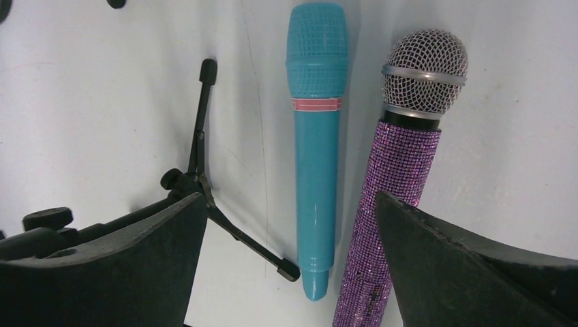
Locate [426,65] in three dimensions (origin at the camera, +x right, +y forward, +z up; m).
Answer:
(0.077, 0.166, 0.056)

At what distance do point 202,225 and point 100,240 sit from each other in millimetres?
57

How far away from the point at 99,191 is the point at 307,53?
0.32 m

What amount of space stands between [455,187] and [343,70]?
0.12m

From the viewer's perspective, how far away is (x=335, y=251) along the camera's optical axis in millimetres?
263

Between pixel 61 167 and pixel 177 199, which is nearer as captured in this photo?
pixel 177 199

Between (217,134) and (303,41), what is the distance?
0.13 m

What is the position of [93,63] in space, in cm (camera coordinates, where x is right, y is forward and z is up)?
(-22.0, 32.2, 11.3)

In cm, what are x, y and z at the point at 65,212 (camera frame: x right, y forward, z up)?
(-13.0, 16.7, -2.7)

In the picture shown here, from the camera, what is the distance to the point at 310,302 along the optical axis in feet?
0.93

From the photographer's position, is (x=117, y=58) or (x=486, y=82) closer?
(x=486, y=82)

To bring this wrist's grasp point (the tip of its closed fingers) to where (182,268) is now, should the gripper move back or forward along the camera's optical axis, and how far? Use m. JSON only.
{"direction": "back", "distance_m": 0.035}

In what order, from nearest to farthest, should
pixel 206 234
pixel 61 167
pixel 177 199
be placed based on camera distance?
pixel 177 199 < pixel 206 234 < pixel 61 167

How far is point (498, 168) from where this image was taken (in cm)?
20.4

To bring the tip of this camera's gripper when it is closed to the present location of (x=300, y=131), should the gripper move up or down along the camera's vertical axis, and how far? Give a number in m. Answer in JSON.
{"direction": "up", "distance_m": 0.042}

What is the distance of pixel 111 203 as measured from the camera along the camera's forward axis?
0.36 metres

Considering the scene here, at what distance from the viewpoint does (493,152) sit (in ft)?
0.67

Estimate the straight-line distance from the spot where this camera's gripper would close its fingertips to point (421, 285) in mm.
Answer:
72

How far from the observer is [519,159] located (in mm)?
198

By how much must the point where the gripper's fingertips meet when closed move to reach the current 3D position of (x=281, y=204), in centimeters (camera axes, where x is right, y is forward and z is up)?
(-0.8, 12.4, -2.0)

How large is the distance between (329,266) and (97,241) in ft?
0.63

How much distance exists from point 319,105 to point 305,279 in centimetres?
14.9

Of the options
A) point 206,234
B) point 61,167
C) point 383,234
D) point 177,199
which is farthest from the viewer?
point 61,167

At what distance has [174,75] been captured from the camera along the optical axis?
0.29m

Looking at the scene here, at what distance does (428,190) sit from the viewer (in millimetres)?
224

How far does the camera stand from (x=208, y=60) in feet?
0.85

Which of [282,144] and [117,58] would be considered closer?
[282,144]
